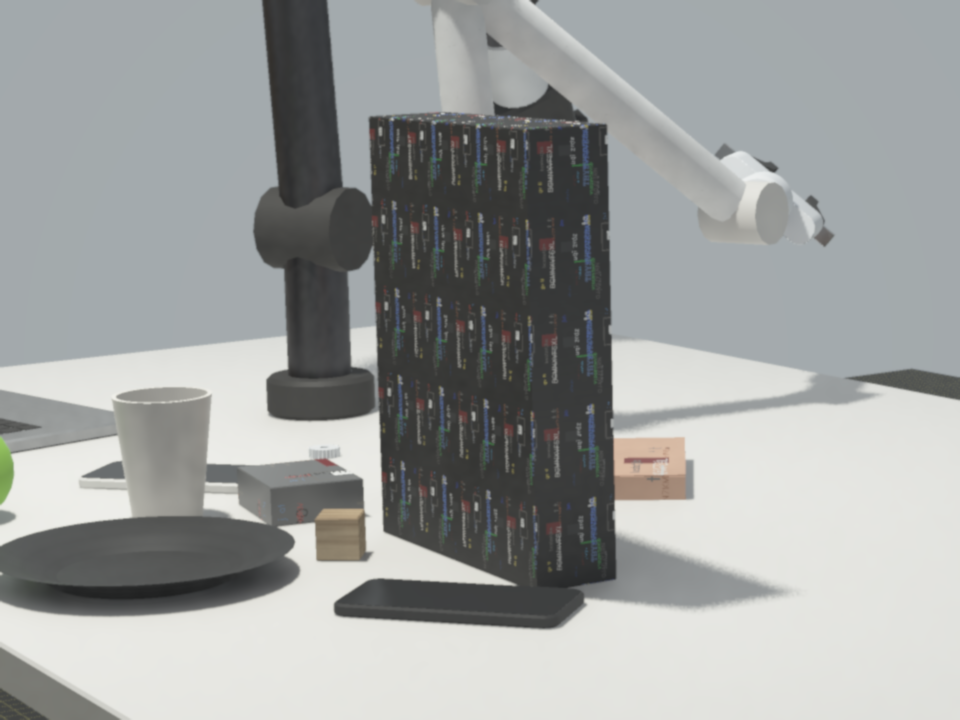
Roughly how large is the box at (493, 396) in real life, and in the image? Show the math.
Physical size ≈ 29.7 cm
Opposite edges: (488, 115), (497, 576)
Apparent size = √((497 - 488)² + (576 - 115)²) = 461 px
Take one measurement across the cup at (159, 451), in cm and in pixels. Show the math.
Physical size ≈ 6.1 cm
Opposite edges: (121, 452), (207, 450)
Apparent size = √((207 - 121)² + (452 - 450)²) = 86 px
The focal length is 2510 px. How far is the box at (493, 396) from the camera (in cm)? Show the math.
Distance = focal length × physical size / apparent size = 2510 × 29.7 / 461 = 161.7 cm
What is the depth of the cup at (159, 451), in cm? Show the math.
Distance = focal length × physical size / apparent size = 2510 × 6.1 / 86 = 178.0 cm
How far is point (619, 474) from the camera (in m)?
1.842
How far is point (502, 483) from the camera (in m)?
1.600
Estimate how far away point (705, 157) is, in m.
2.119
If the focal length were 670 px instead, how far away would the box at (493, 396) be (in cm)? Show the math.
Distance = focal length × physical size / apparent size = 670 × 29.7 / 461 = 43.2 cm
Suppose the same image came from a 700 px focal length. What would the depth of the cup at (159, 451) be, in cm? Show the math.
Distance = focal length × physical size / apparent size = 700 × 6.1 / 86 = 49.7 cm
